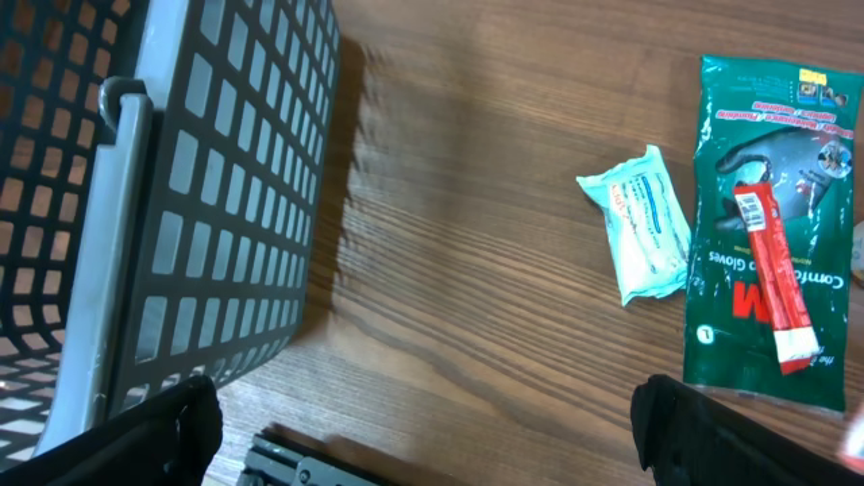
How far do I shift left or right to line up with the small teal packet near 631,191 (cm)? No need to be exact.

right by 16 centimeters

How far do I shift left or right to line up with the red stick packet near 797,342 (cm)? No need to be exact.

right by 29 centimeters

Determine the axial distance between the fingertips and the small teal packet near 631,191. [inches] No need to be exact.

around 11 inches

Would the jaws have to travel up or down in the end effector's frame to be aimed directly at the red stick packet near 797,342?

down

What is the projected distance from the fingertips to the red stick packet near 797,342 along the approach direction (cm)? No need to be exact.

around 21 centimeters

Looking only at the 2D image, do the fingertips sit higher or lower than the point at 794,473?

higher

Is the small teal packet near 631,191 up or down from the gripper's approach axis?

down

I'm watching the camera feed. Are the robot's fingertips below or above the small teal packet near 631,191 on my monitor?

below

